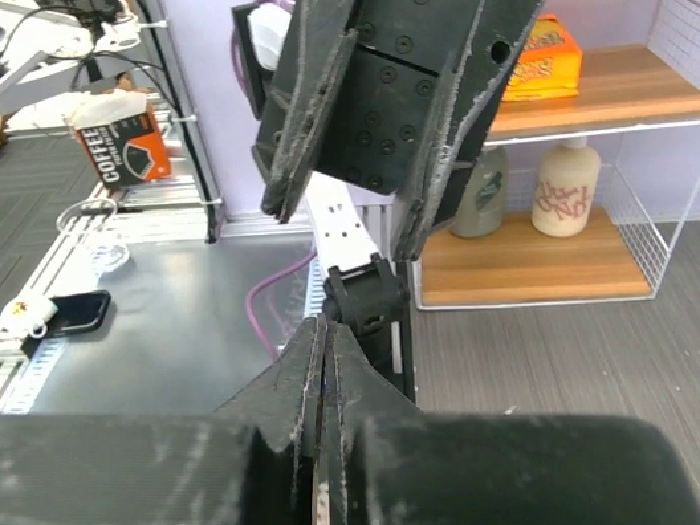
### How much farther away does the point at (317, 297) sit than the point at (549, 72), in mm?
165

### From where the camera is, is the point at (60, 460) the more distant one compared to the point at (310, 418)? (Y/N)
N

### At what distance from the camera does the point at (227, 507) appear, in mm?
33

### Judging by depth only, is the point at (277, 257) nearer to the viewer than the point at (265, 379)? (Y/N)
N

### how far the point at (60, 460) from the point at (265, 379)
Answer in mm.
67

